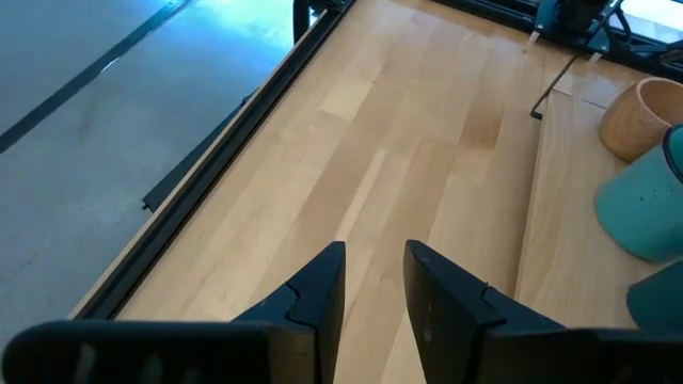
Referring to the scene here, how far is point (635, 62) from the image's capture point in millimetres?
587

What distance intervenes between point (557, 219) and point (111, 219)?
137.0 cm

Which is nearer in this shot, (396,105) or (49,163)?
(396,105)

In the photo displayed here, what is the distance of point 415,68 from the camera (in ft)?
1.742

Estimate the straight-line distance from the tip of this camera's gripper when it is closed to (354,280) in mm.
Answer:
252

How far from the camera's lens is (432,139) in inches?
18.14

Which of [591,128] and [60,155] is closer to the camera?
[591,128]

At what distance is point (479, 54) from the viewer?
22.31 inches

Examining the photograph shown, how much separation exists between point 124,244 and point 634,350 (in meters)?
1.403

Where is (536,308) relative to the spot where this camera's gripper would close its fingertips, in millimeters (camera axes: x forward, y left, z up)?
(202, -164, -84)

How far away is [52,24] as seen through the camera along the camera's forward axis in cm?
172.0

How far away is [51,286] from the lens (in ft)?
3.583

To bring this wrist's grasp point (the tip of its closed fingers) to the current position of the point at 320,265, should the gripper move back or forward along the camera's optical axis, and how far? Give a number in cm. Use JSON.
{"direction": "back", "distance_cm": 2.5}

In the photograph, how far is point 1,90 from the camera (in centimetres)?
147.7

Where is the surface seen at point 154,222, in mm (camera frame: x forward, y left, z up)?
(347, 192, -27)

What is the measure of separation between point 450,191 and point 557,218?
0.116 m

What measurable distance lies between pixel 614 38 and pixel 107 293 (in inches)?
31.99

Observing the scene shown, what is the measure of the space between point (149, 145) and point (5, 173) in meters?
0.504

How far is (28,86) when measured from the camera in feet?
4.931

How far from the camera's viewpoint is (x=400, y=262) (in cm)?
36.7

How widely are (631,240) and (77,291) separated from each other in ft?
4.548

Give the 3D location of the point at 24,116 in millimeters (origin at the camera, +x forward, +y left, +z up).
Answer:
(1421, 1333, 329)

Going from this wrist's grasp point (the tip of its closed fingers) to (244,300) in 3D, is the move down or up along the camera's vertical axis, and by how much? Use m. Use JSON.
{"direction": "down", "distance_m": 0.081}

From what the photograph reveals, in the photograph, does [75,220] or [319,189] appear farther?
[75,220]

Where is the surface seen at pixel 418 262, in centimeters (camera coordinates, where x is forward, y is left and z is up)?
(8.7, -1.9, -1.7)

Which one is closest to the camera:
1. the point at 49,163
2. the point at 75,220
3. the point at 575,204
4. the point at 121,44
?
the point at 575,204

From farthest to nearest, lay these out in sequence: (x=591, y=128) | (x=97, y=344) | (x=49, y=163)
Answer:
(x=49, y=163) → (x=591, y=128) → (x=97, y=344)
